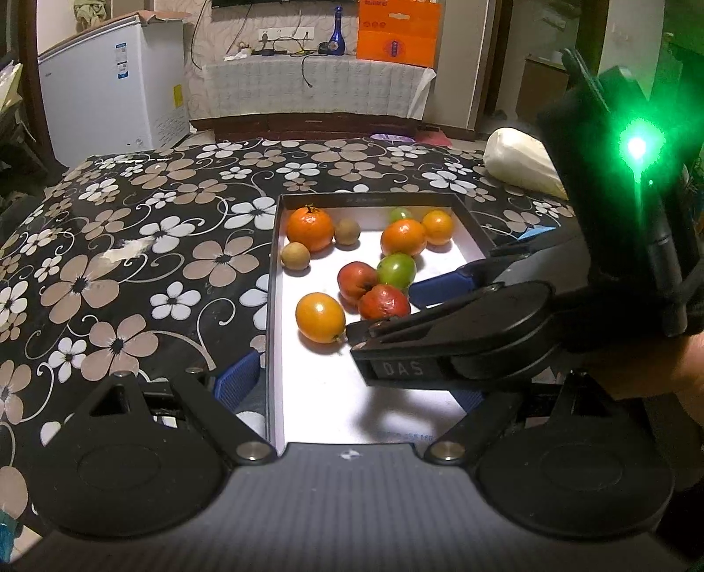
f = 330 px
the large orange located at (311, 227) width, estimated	41 mm.
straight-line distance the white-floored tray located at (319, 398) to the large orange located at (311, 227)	146 mm.
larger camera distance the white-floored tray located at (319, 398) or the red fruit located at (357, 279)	The red fruit.
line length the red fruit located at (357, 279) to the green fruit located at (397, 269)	33 mm.
